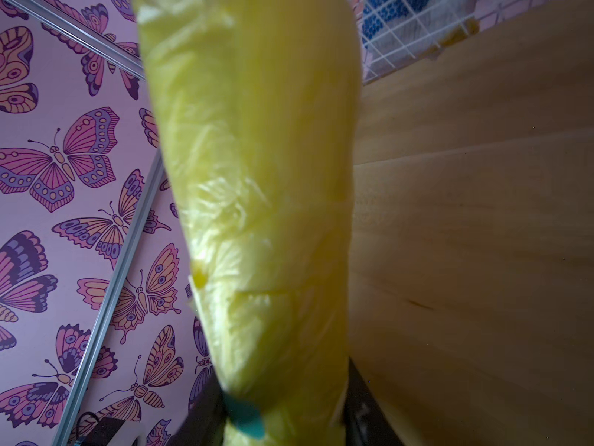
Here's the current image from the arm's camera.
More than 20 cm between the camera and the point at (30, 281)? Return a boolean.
true

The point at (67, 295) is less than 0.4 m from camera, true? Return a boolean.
false

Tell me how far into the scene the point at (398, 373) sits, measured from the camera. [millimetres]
It's about 96 mm away.

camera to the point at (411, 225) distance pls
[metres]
Its depth is about 0.109 m.

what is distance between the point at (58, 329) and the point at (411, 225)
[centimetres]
81.8 cm

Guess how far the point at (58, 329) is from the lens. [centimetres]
About 57.8 cm from the camera.

